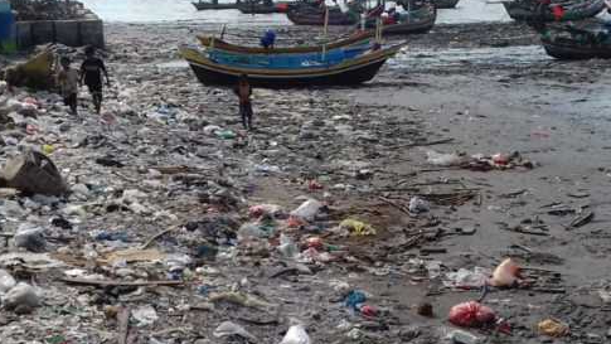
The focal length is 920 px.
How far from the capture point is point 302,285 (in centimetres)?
782

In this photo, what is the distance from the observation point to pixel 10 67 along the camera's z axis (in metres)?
17.4

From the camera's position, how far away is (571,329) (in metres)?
6.97

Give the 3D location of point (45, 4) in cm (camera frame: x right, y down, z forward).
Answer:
(-824, -534, 3007)

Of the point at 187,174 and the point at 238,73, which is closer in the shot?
the point at 187,174

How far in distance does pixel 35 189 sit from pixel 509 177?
6.32m

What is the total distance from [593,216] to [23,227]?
609cm

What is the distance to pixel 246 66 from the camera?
22.2 metres

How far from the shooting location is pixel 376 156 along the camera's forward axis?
45.5 ft

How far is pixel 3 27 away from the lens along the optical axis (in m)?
22.9

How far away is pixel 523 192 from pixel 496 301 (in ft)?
13.6

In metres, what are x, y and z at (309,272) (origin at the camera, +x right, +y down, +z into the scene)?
(0.04, 0.89, 8.15)

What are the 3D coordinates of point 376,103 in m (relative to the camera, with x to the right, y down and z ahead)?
(1.57, -1.51, 20.37)

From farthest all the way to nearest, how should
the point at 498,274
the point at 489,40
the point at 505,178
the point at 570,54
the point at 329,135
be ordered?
the point at 489,40, the point at 570,54, the point at 329,135, the point at 505,178, the point at 498,274

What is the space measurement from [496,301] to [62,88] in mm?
10072

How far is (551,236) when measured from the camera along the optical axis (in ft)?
31.2

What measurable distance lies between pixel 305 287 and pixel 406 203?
332 cm

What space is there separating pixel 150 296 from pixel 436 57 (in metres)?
25.6

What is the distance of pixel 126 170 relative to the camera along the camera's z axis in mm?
11105

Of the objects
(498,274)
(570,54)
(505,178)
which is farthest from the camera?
(570,54)

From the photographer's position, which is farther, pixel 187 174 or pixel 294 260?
pixel 187 174

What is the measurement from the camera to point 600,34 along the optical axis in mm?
29455
